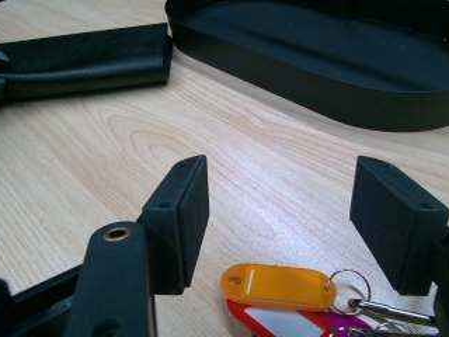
Work out which of the black oval tray and the orange tag is closer to the camera.
=> The orange tag.
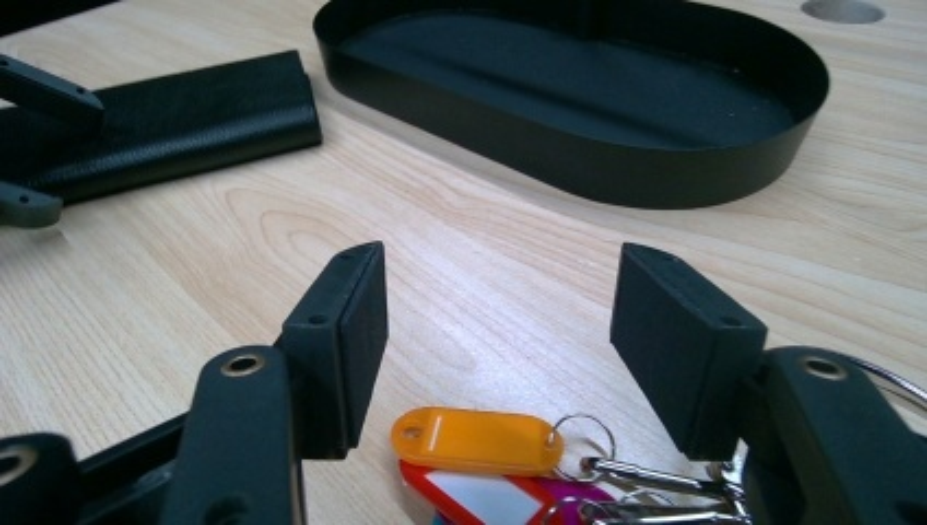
Work out which of the black oval tray and the orange tag is closer to the camera.
=> The orange tag.
